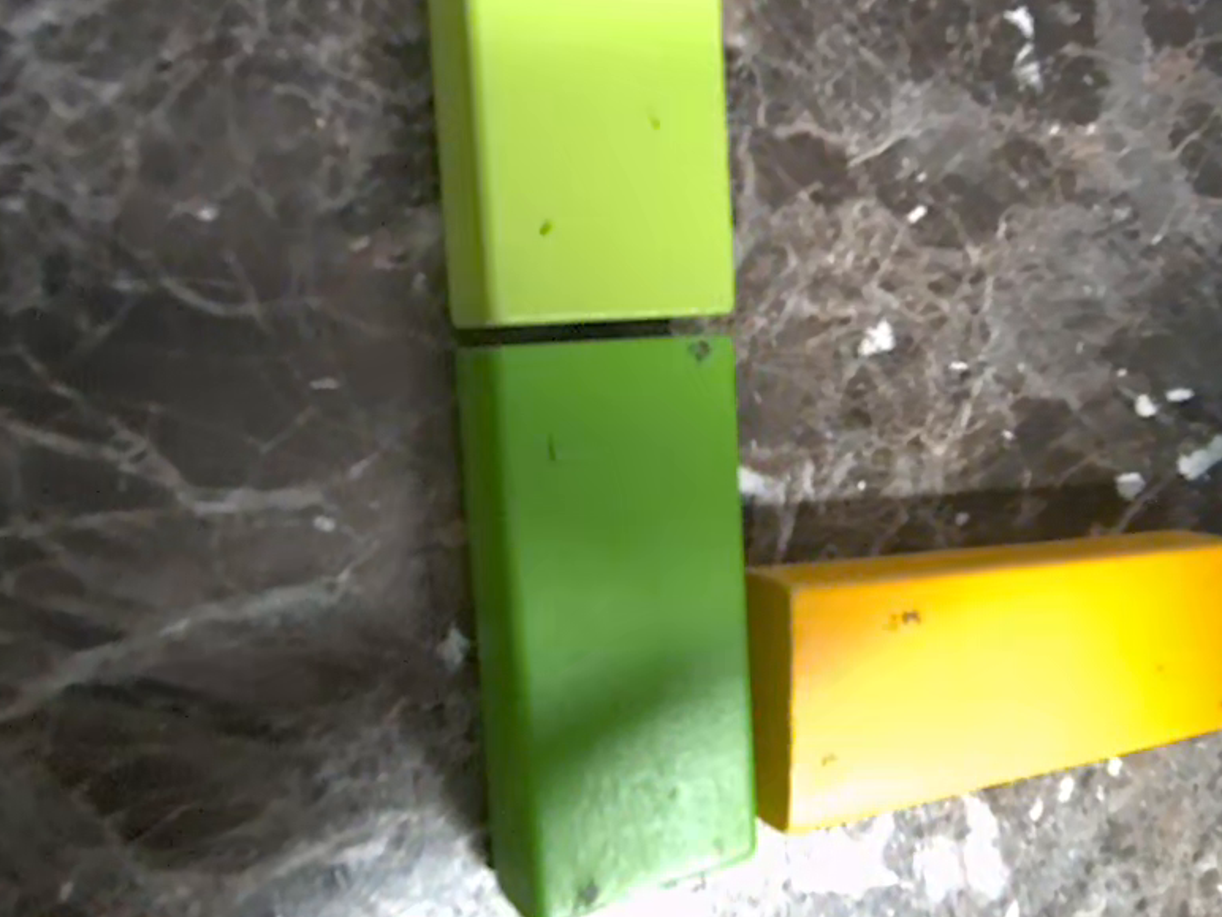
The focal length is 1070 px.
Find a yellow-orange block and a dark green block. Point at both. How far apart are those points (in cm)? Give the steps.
Yellow-orange block: at (945, 672), depth ≈ 14.4 cm
Dark green block: at (597, 422), depth ≈ 11.8 cm
Gap in the image plane ≈ 5.3 cm
Depth gap = 14.4 - 11.8 = 2.6 cm
Distance = √(gap in the image plane² + depth gap²) = √(5.3² + 2.6²) = 5.9 cm
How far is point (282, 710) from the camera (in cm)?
11.6
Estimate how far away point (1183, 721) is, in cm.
16.9
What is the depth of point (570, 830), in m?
0.118
